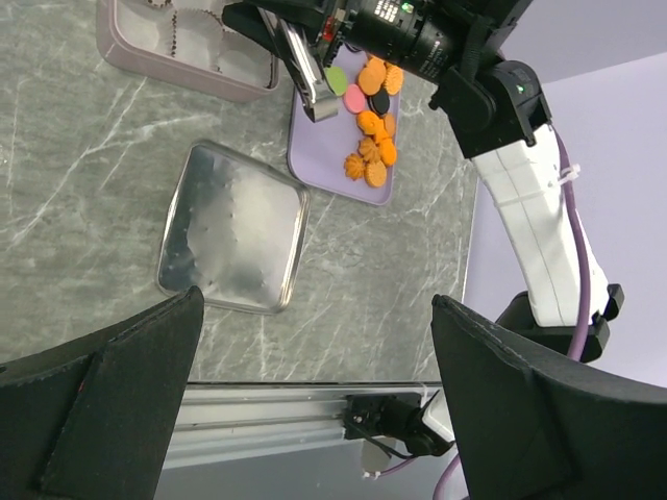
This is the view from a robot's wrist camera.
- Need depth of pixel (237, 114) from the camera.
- It's about 51.0 centimetres away.
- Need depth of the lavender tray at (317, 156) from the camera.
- It's about 59.8 centimetres away.
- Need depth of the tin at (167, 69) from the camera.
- It's about 41.6 centimetres away.
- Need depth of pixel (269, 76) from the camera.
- It's about 49.9 centimetres away.
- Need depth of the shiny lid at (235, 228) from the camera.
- It's about 51.0 centimetres away.
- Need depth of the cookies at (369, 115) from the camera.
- It's about 65.3 centimetres away.
